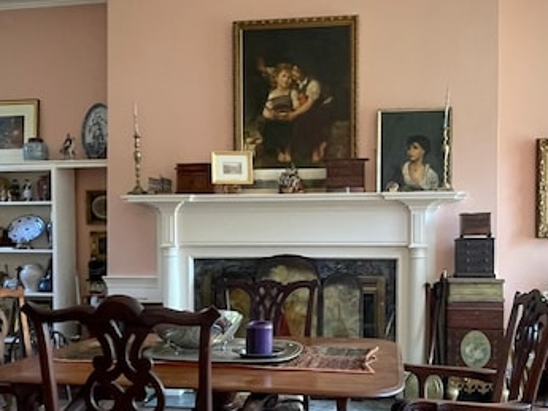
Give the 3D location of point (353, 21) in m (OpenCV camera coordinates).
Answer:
(0.56, -1.27, 4.21)

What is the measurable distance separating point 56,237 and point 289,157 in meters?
1.95

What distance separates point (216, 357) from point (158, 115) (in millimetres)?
2790

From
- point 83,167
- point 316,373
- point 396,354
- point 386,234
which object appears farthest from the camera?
point 83,167

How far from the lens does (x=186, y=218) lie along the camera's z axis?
425 centimetres

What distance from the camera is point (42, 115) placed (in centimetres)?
504

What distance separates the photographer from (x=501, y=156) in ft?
14.2

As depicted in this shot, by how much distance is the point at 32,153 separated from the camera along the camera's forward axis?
4.85m

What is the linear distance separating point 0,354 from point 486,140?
3.18 m

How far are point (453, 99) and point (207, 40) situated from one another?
1.81 m

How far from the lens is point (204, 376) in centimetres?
140

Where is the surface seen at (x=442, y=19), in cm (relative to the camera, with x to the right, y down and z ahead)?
(116, -126, 411)

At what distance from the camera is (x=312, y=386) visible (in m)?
1.70

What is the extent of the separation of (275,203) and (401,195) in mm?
856

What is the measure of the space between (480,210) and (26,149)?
3.53 metres

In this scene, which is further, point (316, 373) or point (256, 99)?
point (256, 99)

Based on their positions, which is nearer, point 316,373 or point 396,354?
point 316,373

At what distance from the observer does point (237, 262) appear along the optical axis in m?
4.23

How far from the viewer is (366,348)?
7.48ft

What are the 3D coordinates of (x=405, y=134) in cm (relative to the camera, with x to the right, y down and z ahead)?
(91, -49, 409)

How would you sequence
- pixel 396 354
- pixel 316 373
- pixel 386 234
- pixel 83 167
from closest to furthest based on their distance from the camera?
pixel 316 373 < pixel 396 354 < pixel 386 234 < pixel 83 167

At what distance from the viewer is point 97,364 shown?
4.94 feet

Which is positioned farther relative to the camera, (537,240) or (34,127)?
(34,127)
